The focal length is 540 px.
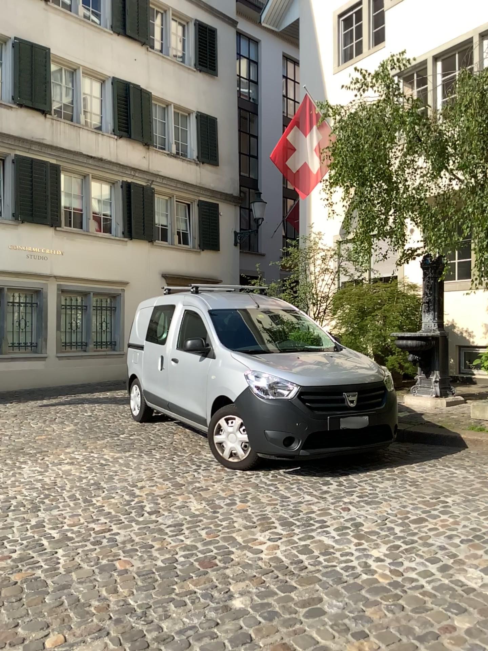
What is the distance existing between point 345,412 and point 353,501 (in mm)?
1139

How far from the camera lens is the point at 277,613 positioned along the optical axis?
2.51 metres

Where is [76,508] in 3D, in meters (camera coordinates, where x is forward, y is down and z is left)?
(3.86, 1.32, 1.21)

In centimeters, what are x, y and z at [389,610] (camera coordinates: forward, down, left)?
(250, 132, -66)

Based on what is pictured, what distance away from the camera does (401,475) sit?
452 cm

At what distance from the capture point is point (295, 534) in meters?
3.39

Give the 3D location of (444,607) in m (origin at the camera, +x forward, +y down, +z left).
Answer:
(2.50, 1.31, -0.92)

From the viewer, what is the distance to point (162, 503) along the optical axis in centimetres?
400

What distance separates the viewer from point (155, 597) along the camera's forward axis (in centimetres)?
269

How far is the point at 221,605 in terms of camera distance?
260 centimetres

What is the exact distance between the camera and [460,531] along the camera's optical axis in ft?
11.0

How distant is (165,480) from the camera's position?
455cm

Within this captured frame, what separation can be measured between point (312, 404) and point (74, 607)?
2771 millimetres

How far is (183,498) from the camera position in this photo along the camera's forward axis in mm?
4113

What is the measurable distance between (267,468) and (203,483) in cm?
69
